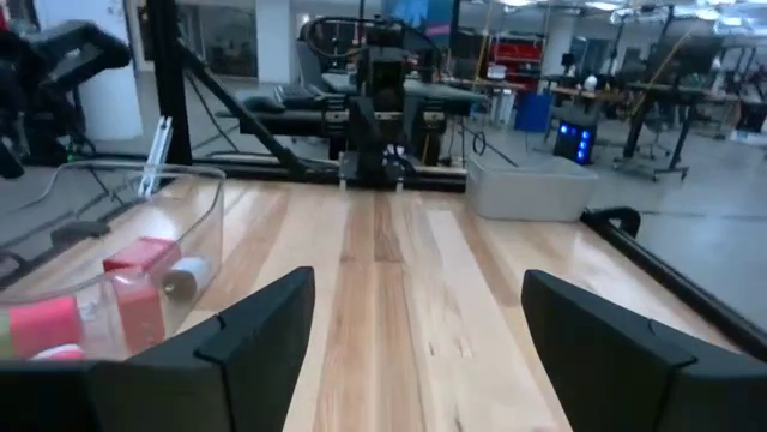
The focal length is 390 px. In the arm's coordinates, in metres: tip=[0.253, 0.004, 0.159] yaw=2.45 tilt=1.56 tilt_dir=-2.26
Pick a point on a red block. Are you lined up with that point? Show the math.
Red block: at (46, 324)
Where the gripper would land if lowered straight down: below the image
Offset right in the image ≈ -0.257 m
Offset up in the image ≈ 0.151 m
Image right, in the arm's axes = (cos(yaw), sin(yaw)) = (cos(2.45), sin(2.45)) = (-0.770, 0.638)
Image up, in the arm's axes = (-sin(yaw), cos(yaw)) = (-0.638, -0.770)
Move = offset right × image right + offset up × image up = -0.257 × (-0.770, 0.638) + 0.151 × (-0.638, -0.770) = (0.102, -0.280) m
New position = tip + move = (0.253, 0.004) + (0.102, -0.280) = (0.355, -0.276) m
Distance to move = √(0.102² + (-0.280)²) = 0.298 m
Lined up (within 0.02 m)? 0.298 ≥ 0.02, so no
